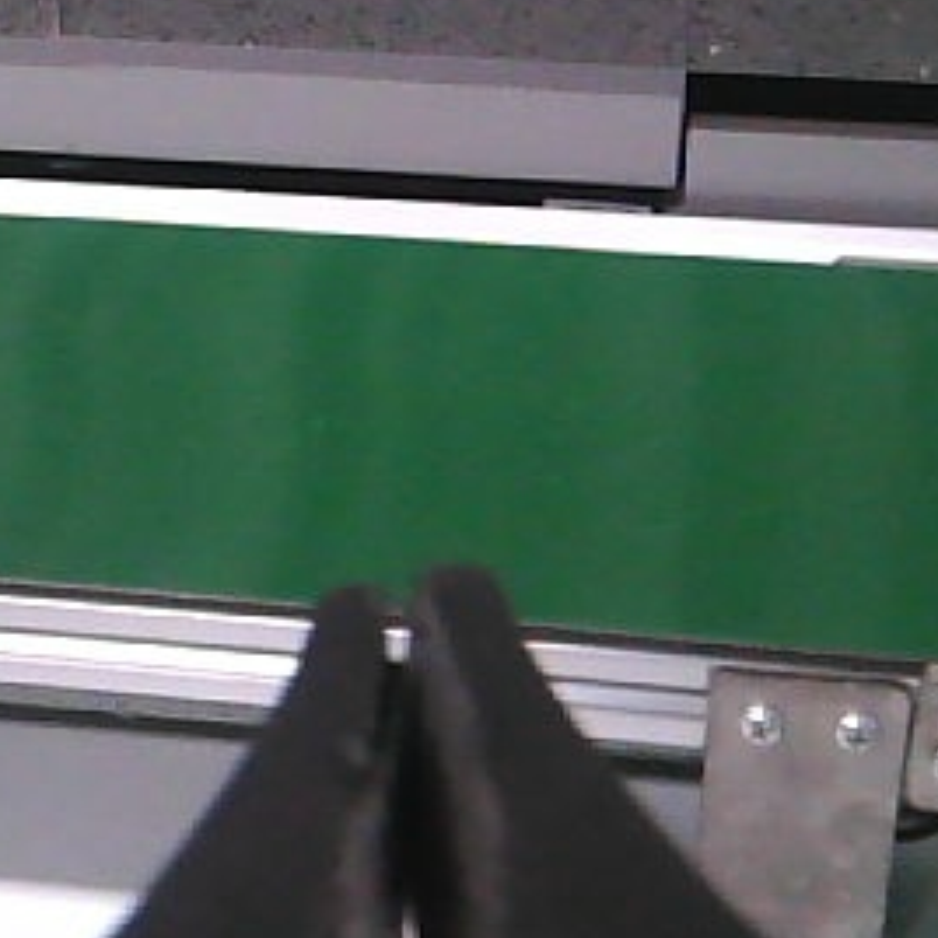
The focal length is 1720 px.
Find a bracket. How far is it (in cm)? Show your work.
Location: (803, 750)
Endpoints: (701, 818), (892, 834)
Size in pixels = sqrt((892 - 701)^2 + (834 - 818)^2) = 192 px
Physical size: about 3.3 cm
Depth = focal length * physical size / size in pixels = 1720 * 3.3 / 192 = 29.6 cm
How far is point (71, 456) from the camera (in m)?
0.353
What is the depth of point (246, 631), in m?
0.311
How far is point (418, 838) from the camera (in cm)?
8.9
